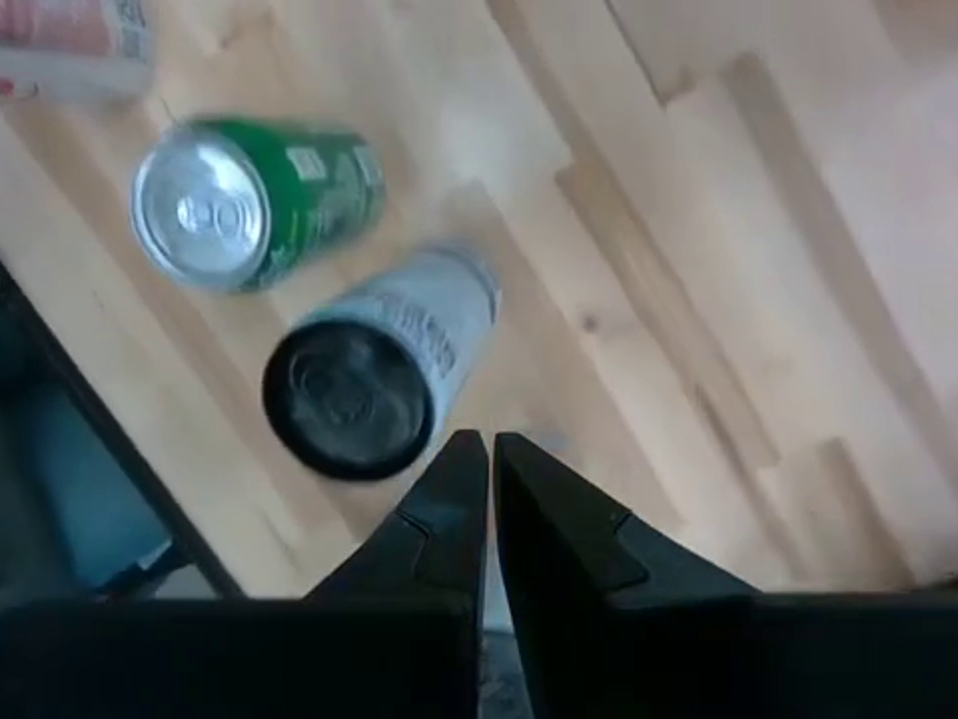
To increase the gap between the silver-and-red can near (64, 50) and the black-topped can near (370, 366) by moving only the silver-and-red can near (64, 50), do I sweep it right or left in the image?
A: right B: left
B
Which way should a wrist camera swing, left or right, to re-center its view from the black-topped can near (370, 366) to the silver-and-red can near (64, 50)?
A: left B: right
A
